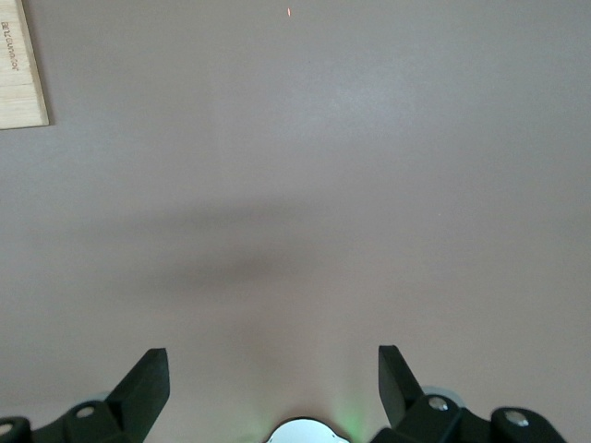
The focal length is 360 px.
Question: Please give distance of the spot at pixel [227, 212] from the spot at pixel [302, 53]. [cm]
Answer: 28.8

Question: Along the viewing direction, how far away is the spot at pixel [453, 51]? [cm]
Answer: 55.8

Question: I want to know how far the spot at pixel [428, 35] is from the camera. [cm]
Answer: 55.3

Question: How far from the spot at pixel [506, 71] is the spot at pixel [453, 51]? [cm]
Answer: 9.1

Question: How far away from the viewer does the spot at pixel [444, 251] sit? [cm]
Answer: 63.0

Question: Measure how far the spot at pixel [444, 251] and the spot at pixel [412, 429] are from each other. [cm]
Answer: 58.3

